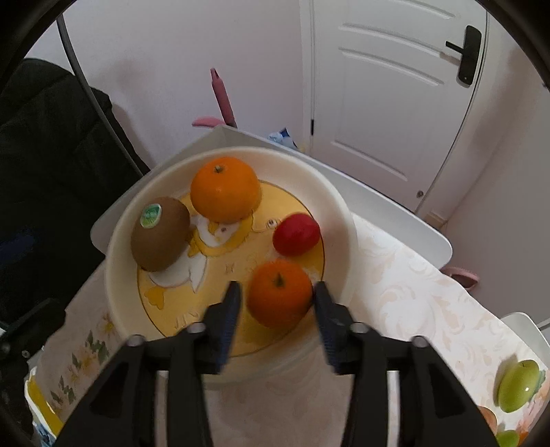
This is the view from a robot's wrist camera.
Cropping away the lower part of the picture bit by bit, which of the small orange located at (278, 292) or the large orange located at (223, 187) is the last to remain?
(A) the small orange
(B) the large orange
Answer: (B)
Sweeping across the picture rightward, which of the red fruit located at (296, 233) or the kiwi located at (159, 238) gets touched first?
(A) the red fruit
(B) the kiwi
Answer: (B)
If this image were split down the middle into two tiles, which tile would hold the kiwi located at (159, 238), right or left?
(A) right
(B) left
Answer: (B)
